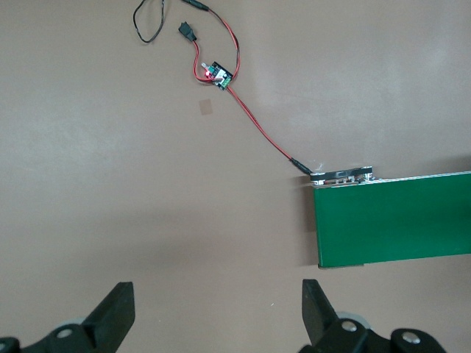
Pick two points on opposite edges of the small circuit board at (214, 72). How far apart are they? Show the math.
Physical span ~ 6.4 cm
Edge pixels: (202, 63), (228, 83)
Span in pixels = sqrt((228 - 202)**2 + (83 - 63)**2) = 33 px
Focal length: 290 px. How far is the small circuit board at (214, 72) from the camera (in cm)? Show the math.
Depth = focal length * physical span / span in pixels = 290 * 6.4 / 33 = 56.2 cm
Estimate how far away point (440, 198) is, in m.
0.505
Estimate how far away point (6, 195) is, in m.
0.606
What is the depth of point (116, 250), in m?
0.610
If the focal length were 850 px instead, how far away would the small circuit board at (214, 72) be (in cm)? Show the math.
Depth = focal length * physical span / span in pixels = 850 * 6.4 / 33 = 164.8 cm
